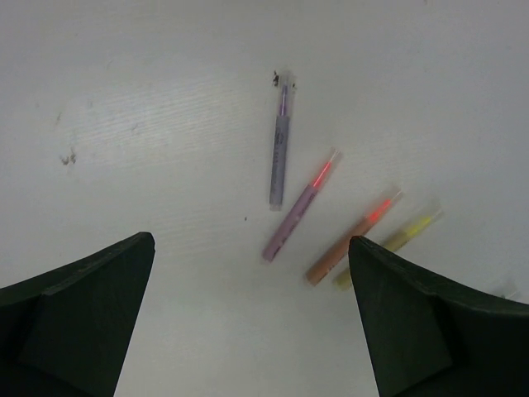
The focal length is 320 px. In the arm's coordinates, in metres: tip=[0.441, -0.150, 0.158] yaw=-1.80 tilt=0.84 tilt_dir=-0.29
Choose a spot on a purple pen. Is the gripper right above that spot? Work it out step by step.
Purple pen: at (278, 240)
Going straight down, the gripper lands at: (246, 215)
Error right in the picture ~ 0.029 m
Error up in the picture ~ -0.021 m
Picture right, in the arm's axes = (cos(yaw), sin(yaw)) = (cos(-1.80), sin(-1.80)) = (-0.227, -0.974)
Picture up, in the arm's axes = (-sin(yaw), cos(yaw)) = (0.974, -0.227)
Move = error right * picture right + error up * picture up = 0.029 * (-0.227, -0.974) + (-0.021) * (0.974, -0.227) = (-0.027, -0.023) m
New position = tip + move = (0.441, -0.150) + (-0.027, -0.023) = (0.414, -0.173) m
Length of the move = sqrt((-0.027)**2 + (-0.023)**2) = 0.035 m
Lined up (within 0.02 m)? 0.035 >= 0.02, so no
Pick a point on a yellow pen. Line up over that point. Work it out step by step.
Yellow pen: at (431, 212)
Going straight down, the gripper lands at: (246, 215)
Error right in the picture ~ 0.166 m
Error up in the picture ~ 0.002 m
Picture right, in the arm's axes = (cos(yaw), sin(yaw)) = (cos(-1.80), sin(-1.80)) = (-0.227, -0.974)
Picture up, in the arm's axes = (-sin(yaw), cos(yaw)) = (0.974, -0.227)
Move = error right * picture right + error up * picture up = 0.166 * (-0.227, -0.974) + 0.002 * (0.974, -0.227) = (-0.036, -0.162) m
New position = tip + move = (0.441, -0.150) + (-0.036, -0.162) = (0.405, -0.312) m
Length of the move = sqrt((-0.036)**2 + (-0.162)**2) = 0.166 m
Lined up already (within 0.02 m)? 0.166 >= 0.02, so no
